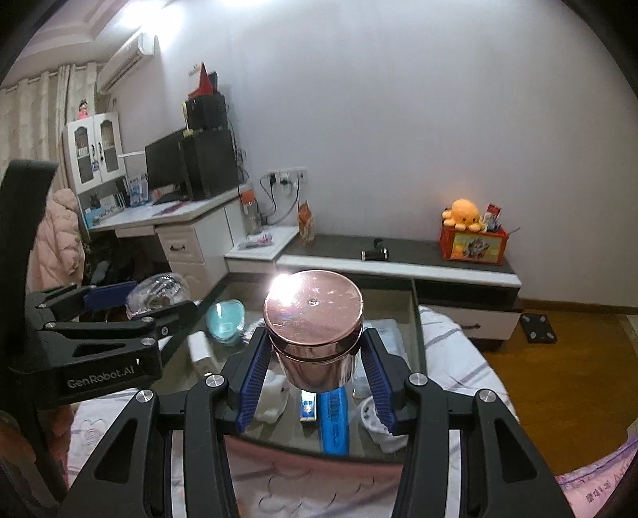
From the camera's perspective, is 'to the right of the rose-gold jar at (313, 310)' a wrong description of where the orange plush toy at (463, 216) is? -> no
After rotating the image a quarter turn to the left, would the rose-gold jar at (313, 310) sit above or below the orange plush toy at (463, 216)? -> below
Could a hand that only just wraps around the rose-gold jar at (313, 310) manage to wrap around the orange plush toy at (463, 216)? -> no
